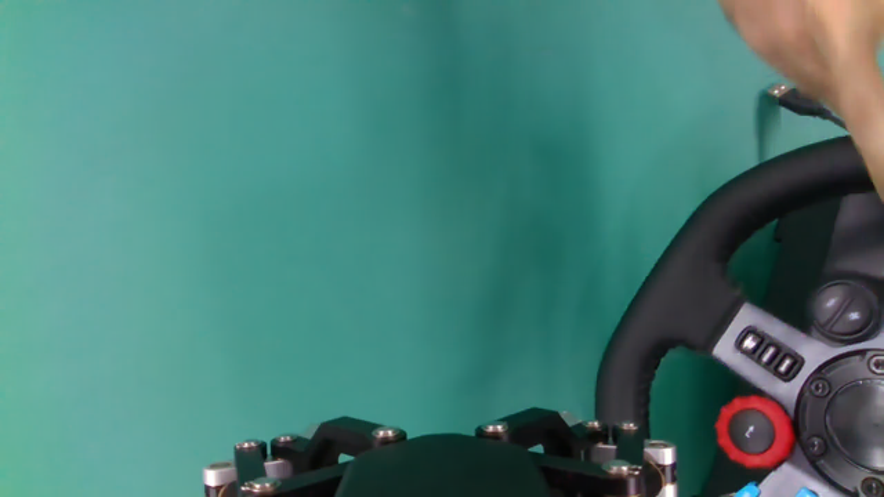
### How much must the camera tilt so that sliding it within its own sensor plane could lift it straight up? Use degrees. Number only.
89

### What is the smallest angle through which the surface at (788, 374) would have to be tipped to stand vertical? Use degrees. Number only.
53

